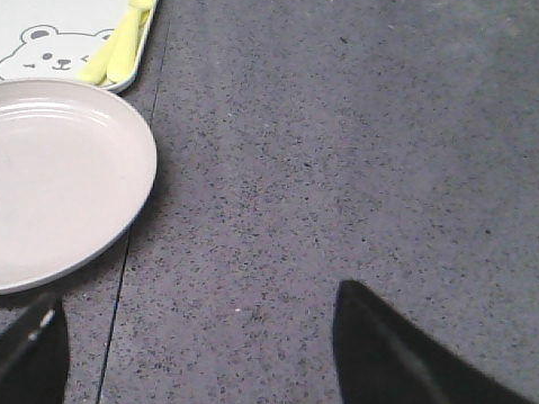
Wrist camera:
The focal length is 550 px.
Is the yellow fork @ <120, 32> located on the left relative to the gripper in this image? Yes
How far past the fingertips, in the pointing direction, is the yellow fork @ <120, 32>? 0.438 meters
